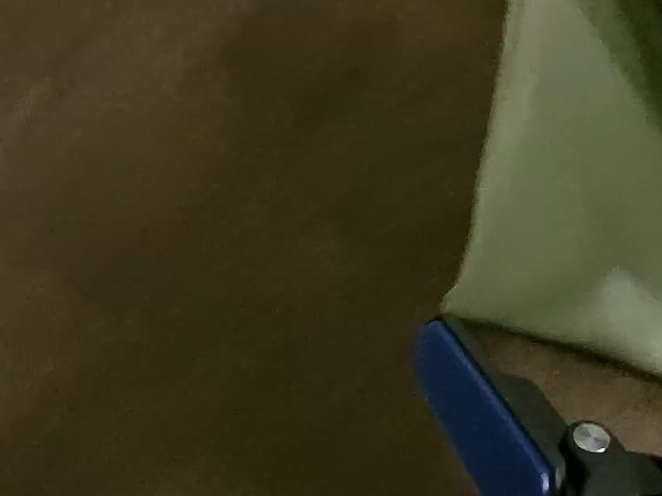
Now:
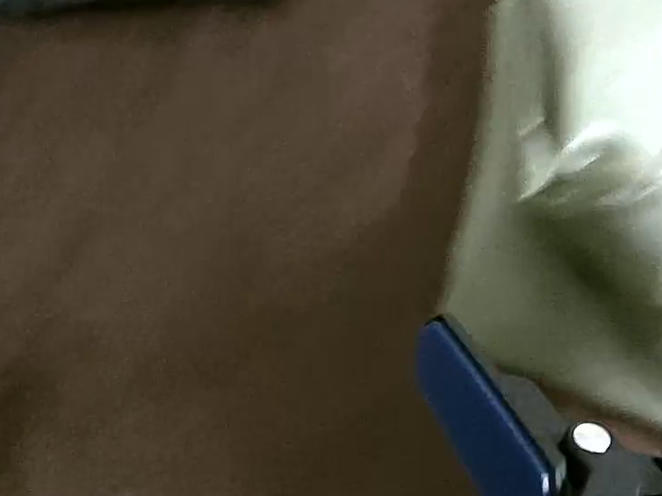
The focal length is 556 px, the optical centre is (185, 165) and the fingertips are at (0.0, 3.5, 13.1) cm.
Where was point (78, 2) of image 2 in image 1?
out of view
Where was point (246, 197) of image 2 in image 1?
[213, 149]
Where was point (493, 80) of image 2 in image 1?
[504, 15]
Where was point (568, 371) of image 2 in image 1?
[607, 340]
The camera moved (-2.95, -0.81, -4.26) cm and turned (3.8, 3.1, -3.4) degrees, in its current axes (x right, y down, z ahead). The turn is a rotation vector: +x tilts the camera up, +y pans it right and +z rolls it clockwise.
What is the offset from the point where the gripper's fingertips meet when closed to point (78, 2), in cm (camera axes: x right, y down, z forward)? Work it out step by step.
Match in image 1: out of view, so can't triangulate
Depth ≈ 28.9 cm
Right of the camera ≈ -5.8 cm
Down from the camera ≈ -8.9 cm
From the fingertips = (right, down, depth) - fingertips = (-5.8, -8.9, 28.9) - (0.0, 3.5, 13.1) = (-5.8, -12.4, 15.8) cm
Is that point where the fingertips would close? no
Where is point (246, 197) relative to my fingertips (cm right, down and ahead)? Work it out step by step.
Match in image 1: (213, 149)
Lens distortion: small
Corrected for the turn = (213, 149) rotated by (-3.8, -3.1, 3.4) degrees = (183, 187)
Shift in x = 183 - 246 = -63 px
Pixels from centre = 183 - 185 = -2 px
Depth = (focal length × move right - pixels from centre × move ahead) / shift = (556 × (-2.95) - (-2) × (-4.26)) / (-63) = (-1640.2 - 8.52) / (-63) = -1648.72 / (-63) = 26.2 cm
Right of the camera = (x - centre x) × depth / focal length = (246 - 185) × 26.2 / 556 = 2.9 cm
Down from the camera = (y - centre y) × depth / focal length = (197 - 165) × 26.2 / 556 = 1.5 cm
From the fingertips = (right, down, depth) - fingertips = (2.9, 1.5, 26.2) - (0.0, 3.5, 13.1) = (2.9, -2.0, 13.1) cm
Is that point where the fingertips would close? no
